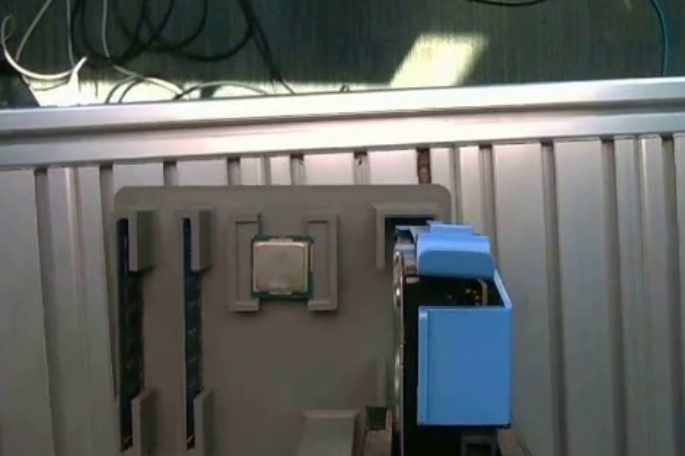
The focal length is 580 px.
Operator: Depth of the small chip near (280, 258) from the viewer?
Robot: 345mm, roughly.
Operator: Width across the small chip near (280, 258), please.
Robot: Approximately 35mm.
